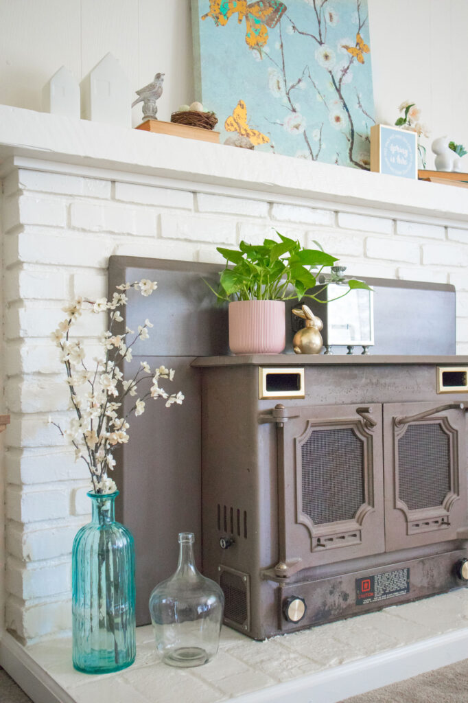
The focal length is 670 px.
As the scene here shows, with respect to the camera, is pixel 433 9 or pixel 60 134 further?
pixel 433 9

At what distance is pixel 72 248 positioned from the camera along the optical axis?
1.91m

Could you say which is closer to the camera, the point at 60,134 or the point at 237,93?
the point at 60,134

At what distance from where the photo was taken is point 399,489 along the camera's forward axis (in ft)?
6.60

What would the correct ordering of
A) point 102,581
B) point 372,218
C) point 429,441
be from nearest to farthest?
point 102,581 → point 429,441 → point 372,218

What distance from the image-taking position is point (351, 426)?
1.92m

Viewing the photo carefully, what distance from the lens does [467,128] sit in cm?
290

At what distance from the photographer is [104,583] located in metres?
1.63

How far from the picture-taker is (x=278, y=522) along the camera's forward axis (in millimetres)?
1792

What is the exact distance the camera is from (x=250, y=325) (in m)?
1.93

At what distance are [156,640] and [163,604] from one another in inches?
4.4

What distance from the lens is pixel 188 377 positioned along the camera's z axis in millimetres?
2035

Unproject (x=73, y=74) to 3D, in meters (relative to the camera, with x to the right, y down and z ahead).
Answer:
(-0.48, -0.84, 2.04)

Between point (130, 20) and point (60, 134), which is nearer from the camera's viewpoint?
point (60, 134)

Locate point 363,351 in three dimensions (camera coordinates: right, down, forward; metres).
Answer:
(0.43, 0.00, 2.25)

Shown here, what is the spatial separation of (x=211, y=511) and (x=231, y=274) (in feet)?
2.29

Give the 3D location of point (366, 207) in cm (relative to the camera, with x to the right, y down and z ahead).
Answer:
(48, -52, 244)

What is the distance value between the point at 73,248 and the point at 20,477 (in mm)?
651

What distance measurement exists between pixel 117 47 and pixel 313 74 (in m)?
0.74

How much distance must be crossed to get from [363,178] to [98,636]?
1643 mm

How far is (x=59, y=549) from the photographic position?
1878 mm

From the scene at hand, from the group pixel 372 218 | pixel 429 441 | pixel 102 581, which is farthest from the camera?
pixel 372 218

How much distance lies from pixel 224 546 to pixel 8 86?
4.74ft
